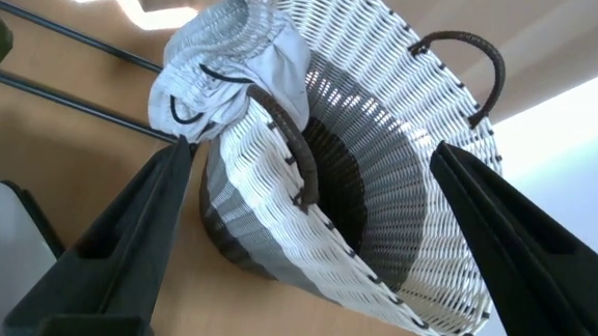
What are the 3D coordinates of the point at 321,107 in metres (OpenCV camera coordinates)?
(0.045, -0.122, 0.681)

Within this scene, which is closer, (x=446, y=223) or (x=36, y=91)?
(x=446, y=223)

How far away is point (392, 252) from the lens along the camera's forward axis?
60.2 cm

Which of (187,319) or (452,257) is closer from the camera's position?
(452,257)

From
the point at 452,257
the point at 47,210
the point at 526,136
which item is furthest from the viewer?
the point at 526,136

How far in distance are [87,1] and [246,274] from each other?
2.378 ft

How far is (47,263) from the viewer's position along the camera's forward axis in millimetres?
427

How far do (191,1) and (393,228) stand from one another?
0.689m

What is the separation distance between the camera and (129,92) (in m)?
0.747

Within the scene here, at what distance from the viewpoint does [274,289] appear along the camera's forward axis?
755 mm

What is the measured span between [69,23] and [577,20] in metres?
1.053

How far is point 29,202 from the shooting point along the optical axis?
0.464 metres

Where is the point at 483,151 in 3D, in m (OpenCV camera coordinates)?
(0.272, -0.024, 0.504)

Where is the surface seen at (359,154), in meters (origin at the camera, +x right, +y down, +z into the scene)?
(0.125, -0.029, 0.701)

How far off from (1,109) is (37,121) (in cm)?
6.5

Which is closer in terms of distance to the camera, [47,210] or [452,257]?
[452,257]

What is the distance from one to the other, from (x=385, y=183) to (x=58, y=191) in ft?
2.103

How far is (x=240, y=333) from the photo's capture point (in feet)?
2.312

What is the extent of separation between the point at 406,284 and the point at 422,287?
2.8cm

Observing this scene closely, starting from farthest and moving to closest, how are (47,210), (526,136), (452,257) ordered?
(526,136), (47,210), (452,257)

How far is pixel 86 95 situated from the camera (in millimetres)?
710

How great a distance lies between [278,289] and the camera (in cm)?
75.8

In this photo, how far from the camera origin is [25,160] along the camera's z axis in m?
0.634
